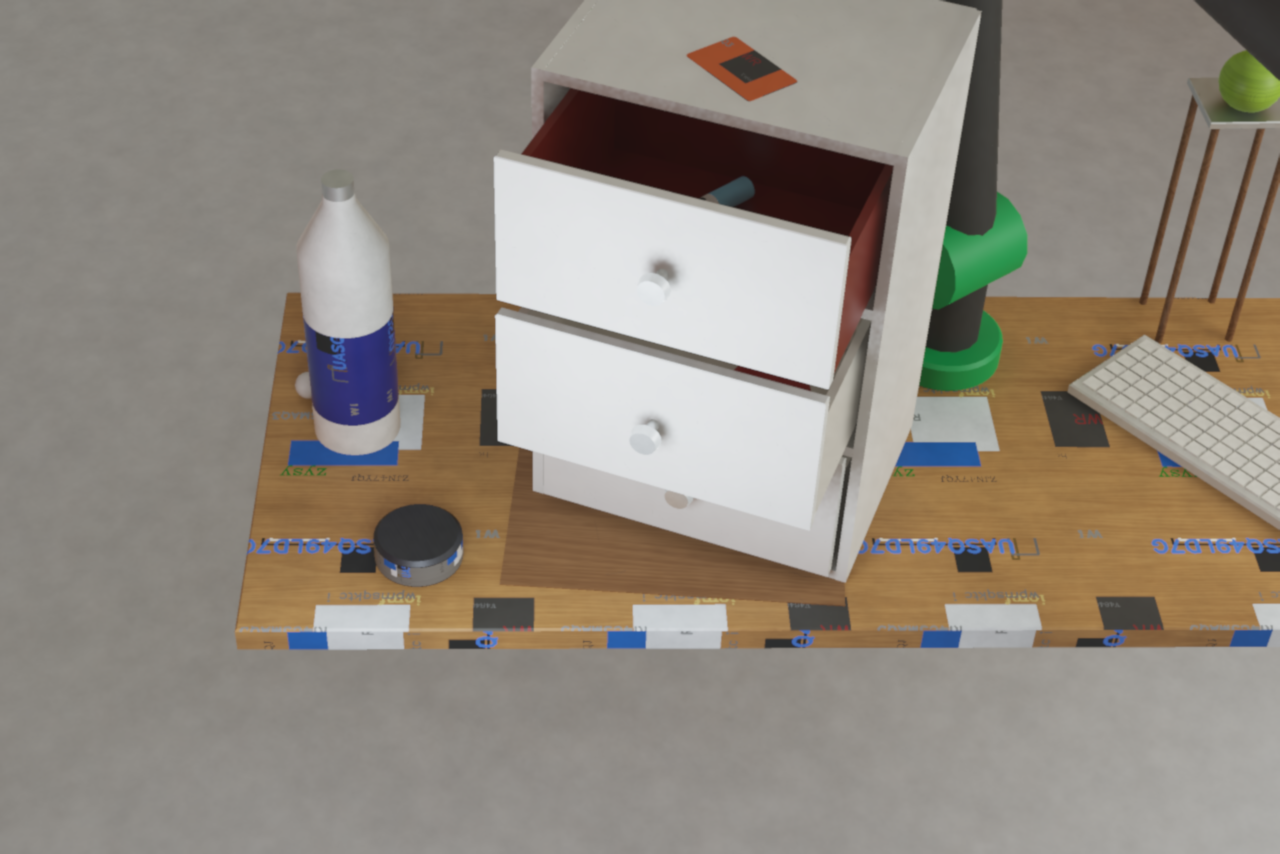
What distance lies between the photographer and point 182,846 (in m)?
2.591

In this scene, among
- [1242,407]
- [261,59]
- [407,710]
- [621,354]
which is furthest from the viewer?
[261,59]

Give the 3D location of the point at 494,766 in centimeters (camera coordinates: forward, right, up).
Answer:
(270.2, -19.4, -45.4)

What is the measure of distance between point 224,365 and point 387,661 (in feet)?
2.299

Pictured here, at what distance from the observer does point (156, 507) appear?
3039mm

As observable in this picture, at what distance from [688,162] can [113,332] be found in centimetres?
173.4

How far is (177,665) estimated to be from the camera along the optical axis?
110.76 inches

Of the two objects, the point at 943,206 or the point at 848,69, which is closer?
the point at 848,69

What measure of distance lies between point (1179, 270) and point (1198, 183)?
112mm

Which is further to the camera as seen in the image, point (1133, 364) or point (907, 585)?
point (1133, 364)

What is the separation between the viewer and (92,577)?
293.0cm

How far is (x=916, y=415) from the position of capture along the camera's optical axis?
6.983 feet

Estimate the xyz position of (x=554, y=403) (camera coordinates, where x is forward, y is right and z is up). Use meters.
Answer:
(1.766, -0.075, 0.021)

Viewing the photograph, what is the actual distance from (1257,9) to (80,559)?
1945mm

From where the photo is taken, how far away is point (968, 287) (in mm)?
2069

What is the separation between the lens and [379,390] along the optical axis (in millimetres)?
2012

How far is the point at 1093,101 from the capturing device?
394.4cm
